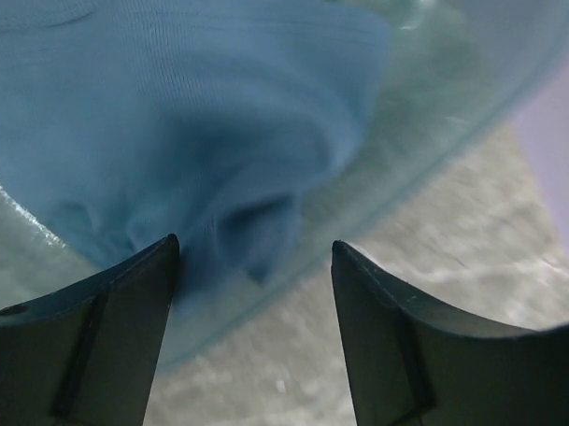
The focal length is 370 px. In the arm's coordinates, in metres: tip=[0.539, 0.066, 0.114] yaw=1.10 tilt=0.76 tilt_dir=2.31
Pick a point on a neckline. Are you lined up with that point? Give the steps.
Neckline: pixel (44, 1)
Going straight down, the gripper lands at: (214, 206)
Offset right in the picture ≈ -0.081 m
Offset up in the picture ≈ 0.105 m
Picture right, in the arm's axes = (cos(yaw), sin(yaw)) = (cos(1.10), sin(1.10)) = (0.454, 0.891)
Picture up, in the arm's axes = (-sin(yaw), cos(yaw)) = (-0.891, 0.454)
Move = offset right · picture right + offset up · picture up = -0.081 · (0.454, 0.891) + 0.105 · (-0.891, 0.454) = (-0.130, -0.025) m
Goal = tip + move = (0.539, 0.066) + (-0.130, -0.025) = (0.409, 0.041) m
Length of the move = √((-0.130)² + (-0.025)²) = 0.132 m
Lined up (within 0.02 m)? 0.132 ≥ 0.02, so no
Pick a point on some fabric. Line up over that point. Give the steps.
Fabric: pixel (154, 107)
Going straight down, the gripper lands at: (214, 206)
Offset right in the picture ≈ -0.036 m
Offset up in the picture ≈ 0.058 m
Picture right, in the arm's axes = (cos(yaw), sin(yaw)) = (cos(1.10), sin(1.10)) = (0.454, 0.891)
Picture up, in the arm's axes = (-sin(yaw), cos(yaw)) = (-0.891, 0.454)
Move = offset right · picture right + offset up · picture up = -0.036 · (0.454, 0.891) + 0.058 · (-0.891, 0.454) = (-0.068, -0.006) m
Goal = tip + move = (0.539, 0.066) + (-0.068, -0.006) = (0.471, 0.060) m
Length of the move = √((-0.068)² + (-0.006)²) = 0.068 m
Lined up already (within 0.02 m)? 0.068 ≥ 0.02, so no
